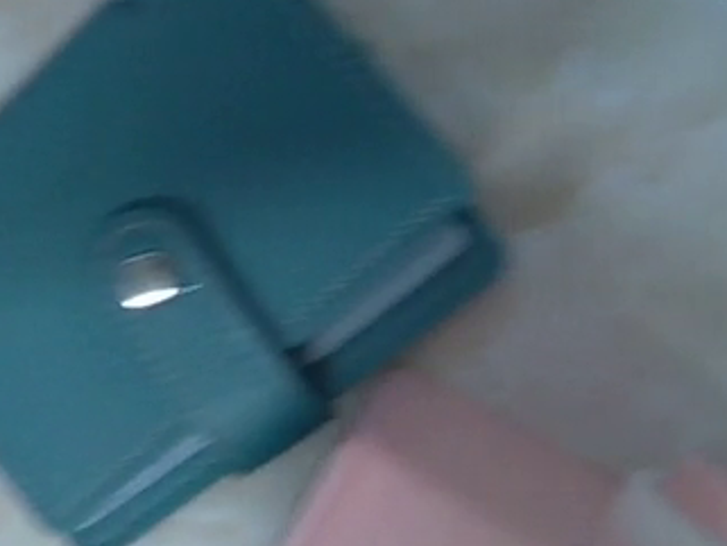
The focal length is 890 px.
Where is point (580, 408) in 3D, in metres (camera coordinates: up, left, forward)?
(-0.024, -0.038, 0.161)

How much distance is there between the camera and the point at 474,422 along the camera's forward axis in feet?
0.526

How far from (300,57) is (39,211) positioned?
5.6cm

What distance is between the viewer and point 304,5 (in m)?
0.147

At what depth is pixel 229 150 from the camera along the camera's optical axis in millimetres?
151

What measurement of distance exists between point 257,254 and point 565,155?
2.20 inches

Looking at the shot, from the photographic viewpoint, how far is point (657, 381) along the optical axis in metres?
0.159

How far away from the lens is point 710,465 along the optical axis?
0.520 feet

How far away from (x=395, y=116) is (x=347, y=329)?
0.037 m

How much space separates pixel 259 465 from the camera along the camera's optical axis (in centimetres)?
16.5

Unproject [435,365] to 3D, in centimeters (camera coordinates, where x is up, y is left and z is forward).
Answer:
(-1.7, -1.3, 16.5)

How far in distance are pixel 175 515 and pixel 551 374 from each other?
0.256 feet

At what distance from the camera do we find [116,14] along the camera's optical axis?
0.495 feet

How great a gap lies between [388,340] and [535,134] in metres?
0.044

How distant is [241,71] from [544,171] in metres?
0.055

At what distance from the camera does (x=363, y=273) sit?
0.497 ft

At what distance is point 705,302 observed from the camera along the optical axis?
0.515 feet

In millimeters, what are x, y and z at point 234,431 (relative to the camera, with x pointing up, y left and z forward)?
(-29, 23, 159)
